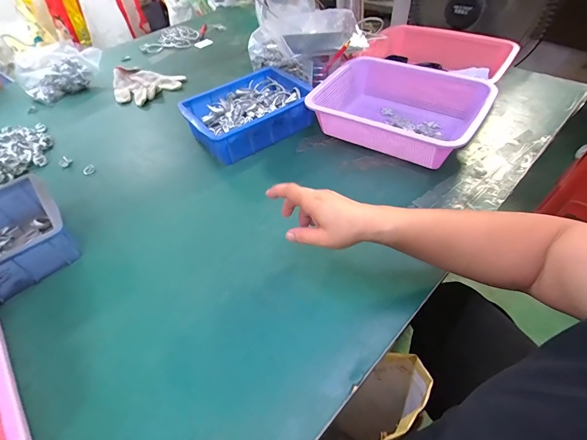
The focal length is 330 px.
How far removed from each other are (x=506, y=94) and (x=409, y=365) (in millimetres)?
637

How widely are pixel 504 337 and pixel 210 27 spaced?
1.224 metres

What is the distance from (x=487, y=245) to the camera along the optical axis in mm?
362

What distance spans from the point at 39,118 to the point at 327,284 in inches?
32.91

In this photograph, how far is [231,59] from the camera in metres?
0.941

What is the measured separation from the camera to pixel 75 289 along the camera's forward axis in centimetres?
47.2

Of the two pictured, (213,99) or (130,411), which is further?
(213,99)

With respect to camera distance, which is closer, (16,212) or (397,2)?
(16,212)

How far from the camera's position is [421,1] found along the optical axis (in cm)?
97.0

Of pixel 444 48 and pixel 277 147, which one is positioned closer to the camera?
pixel 277 147

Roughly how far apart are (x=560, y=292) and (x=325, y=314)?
25.1cm

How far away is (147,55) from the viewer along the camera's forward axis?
102.0 centimetres

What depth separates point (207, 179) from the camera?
0.625m

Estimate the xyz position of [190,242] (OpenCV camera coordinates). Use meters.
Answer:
(-0.161, 0.035, 0.512)

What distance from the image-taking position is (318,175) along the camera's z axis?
61.7 centimetres

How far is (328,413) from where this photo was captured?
1.145ft

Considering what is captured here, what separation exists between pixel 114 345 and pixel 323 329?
0.264 meters

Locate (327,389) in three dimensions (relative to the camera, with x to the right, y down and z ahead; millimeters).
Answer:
(37, 187, 365)

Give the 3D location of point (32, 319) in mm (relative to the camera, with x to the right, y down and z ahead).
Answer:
(-350, 133, 441)

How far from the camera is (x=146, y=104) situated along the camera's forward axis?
0.823 metres

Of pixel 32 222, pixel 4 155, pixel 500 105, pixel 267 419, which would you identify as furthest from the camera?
pixel 500 105

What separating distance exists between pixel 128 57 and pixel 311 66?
66.5 centimetres

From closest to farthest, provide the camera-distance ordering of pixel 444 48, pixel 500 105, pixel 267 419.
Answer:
pixel 267 419
pixel 500 105
pixel 444 48
